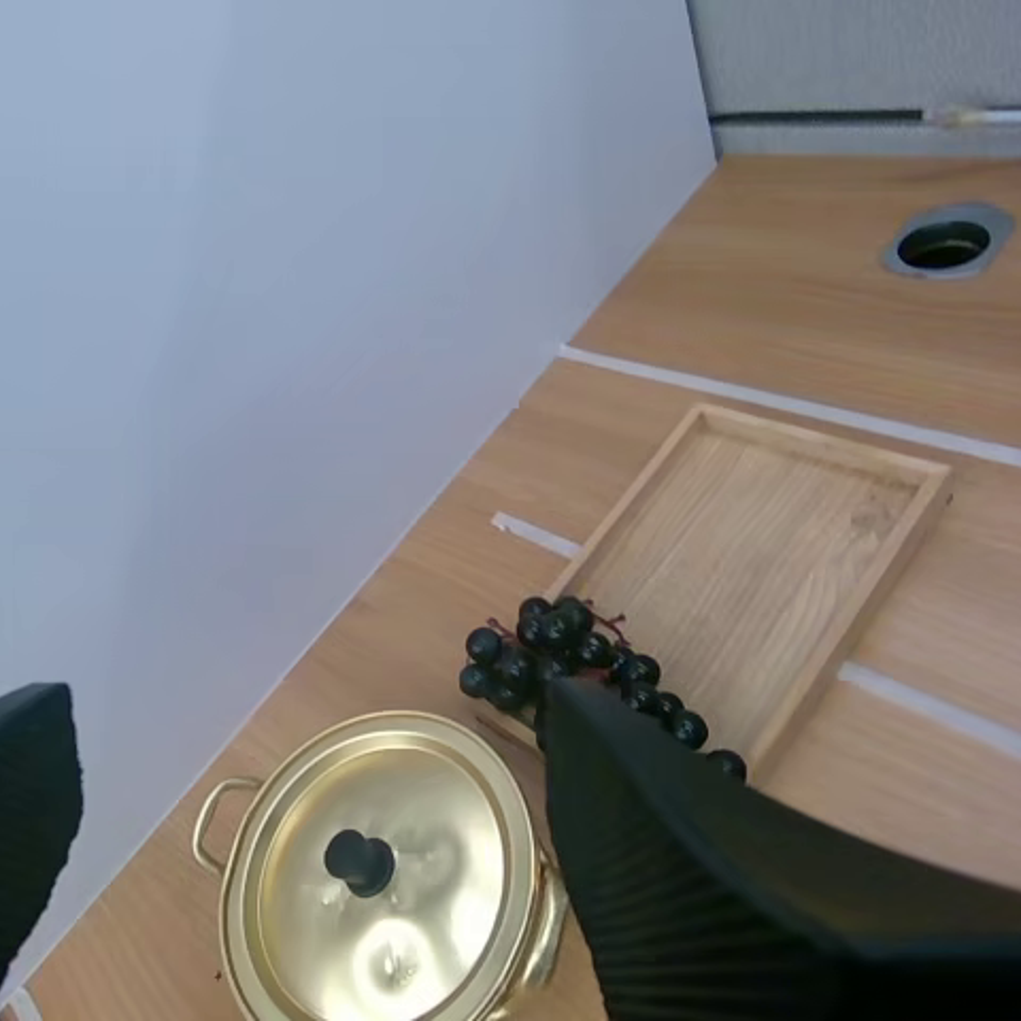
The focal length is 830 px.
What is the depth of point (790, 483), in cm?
51.5
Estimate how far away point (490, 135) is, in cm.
56.9
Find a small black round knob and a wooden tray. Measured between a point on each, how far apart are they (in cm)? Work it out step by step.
Small black round knob: at (362, 860), depth ≈ 38.6 cm
Wooden tray: at (758, 541), depth ≈ 50.0 cm
Difference across the image ≈ 27.5 cm
Depth difference = 50.0 - 38.6 = 11.4 cm
Distance = √(difference across the image² + depth difference²) = √(27.5² + 11.4²) = 29.8 cm
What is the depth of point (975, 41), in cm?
58.3
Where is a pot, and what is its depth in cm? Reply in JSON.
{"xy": [394, 892], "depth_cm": 39.3}
